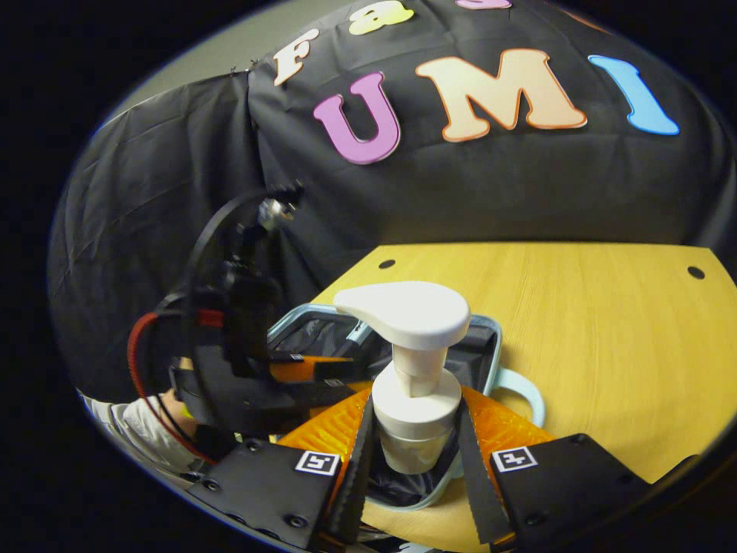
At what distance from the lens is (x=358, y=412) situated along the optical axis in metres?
0.109

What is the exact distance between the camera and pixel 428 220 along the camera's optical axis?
71.7cm

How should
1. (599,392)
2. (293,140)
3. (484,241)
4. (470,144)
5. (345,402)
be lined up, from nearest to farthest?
(345,402), (599,392), (470,144), (484,241), (293,140)

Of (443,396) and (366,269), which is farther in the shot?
(366,269)

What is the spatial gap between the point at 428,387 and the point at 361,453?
0.152 ft

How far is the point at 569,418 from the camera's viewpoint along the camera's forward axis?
0.179m

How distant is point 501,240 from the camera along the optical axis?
2.036ft

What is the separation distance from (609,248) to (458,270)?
16.97 inches

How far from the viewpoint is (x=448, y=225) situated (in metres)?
0.690

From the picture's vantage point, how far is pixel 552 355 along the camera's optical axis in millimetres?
277

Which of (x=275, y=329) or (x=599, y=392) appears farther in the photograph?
(x=275, y=329)

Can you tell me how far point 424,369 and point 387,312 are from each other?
0.032 m

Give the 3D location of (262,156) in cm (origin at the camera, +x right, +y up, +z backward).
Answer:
(-49.2, 58.8, -89.0)

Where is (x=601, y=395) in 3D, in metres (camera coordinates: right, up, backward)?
(0.297, -0.183, -0.173)

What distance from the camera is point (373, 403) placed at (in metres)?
0.108

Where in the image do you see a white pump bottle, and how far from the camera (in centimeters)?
(415, 399), 10.1 centimeters

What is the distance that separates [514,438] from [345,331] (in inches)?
16.04

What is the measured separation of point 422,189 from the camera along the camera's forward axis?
25.96 inches
